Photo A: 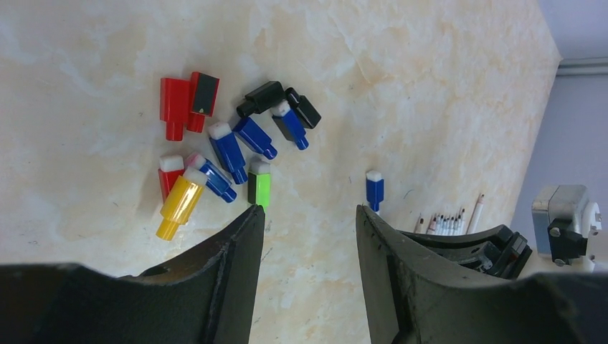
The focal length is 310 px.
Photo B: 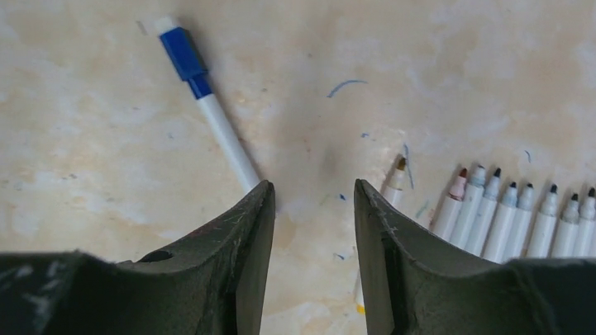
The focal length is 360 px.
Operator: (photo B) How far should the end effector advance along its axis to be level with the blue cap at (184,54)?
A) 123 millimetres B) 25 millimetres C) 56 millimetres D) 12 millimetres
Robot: C) 56 millimetres
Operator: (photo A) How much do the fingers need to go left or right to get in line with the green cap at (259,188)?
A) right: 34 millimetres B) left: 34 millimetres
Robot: B) left: 34 millimetres
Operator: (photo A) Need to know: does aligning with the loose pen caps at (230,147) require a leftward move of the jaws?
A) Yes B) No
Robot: A) Yes
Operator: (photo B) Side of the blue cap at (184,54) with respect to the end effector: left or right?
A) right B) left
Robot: B) left
